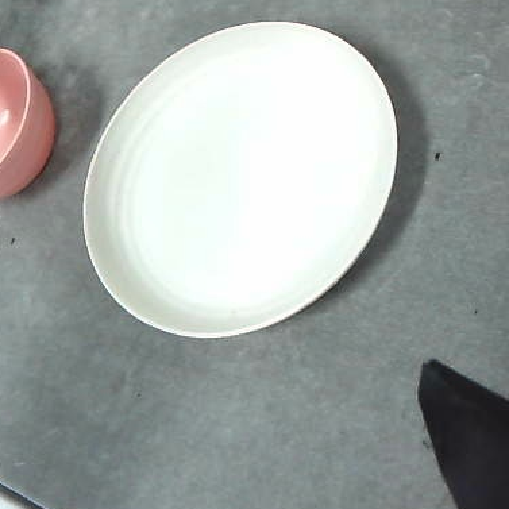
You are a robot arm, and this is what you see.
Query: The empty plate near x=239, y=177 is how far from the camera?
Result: 37.3 cm.
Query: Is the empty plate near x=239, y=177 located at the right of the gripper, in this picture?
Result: Yes.
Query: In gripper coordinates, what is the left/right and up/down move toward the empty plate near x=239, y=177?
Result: Right: 2.7 cm, down: 2.9 cm.
